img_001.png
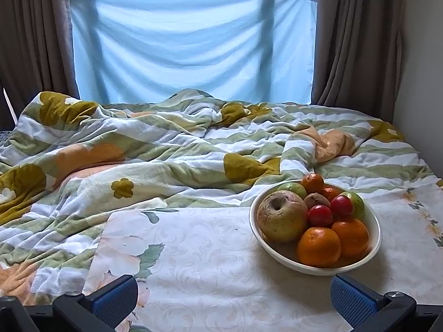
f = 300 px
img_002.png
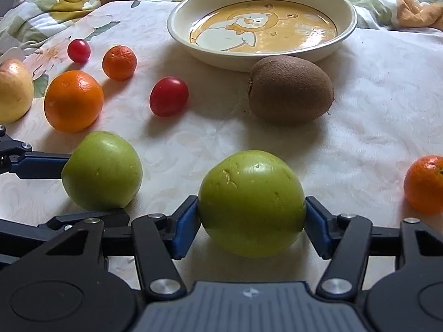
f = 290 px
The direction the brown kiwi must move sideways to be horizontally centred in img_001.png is left.
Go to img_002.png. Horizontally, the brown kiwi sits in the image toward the right.
